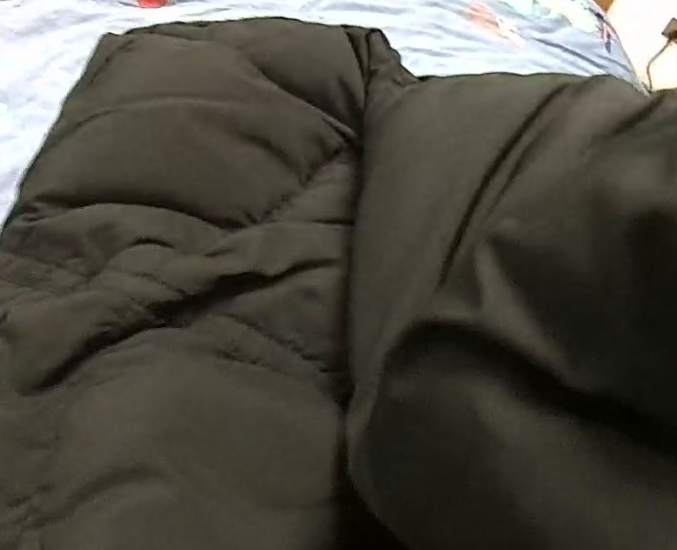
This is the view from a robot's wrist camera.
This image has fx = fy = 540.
the surface at (164, 251) vs the surface at (97, 378) farther = The surface at (164, 251)
depth at the surface at (272, 197) = 16.4 cm
depth to the surface at (327, 191) = 16.8 cm
direct distance the surface at (164, 251)–the surface at (97, 378) = 4.0 cm
the surface at (30, 527) farther than the surface at (512, 414) by = 3.4 cm
estimated depth of the surface at (582, 370) = 6.0 cm
measured distance the surface at (512, 414) to the surface at (272, 197) = 11.7 cm
